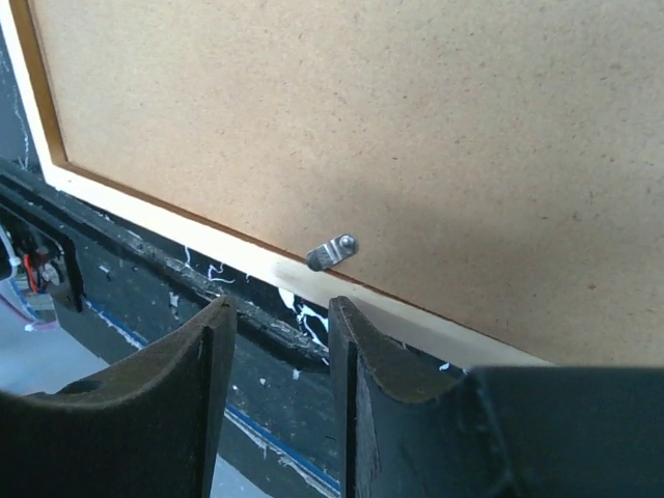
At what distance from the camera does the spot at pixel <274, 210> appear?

6.5 inches

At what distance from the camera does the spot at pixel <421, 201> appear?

5.1 inches

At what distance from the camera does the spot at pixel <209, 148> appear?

6.8 inches

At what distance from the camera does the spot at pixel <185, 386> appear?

3.3 inches

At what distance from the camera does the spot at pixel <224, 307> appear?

5.1 inches

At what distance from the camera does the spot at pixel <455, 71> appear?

4.4 inches

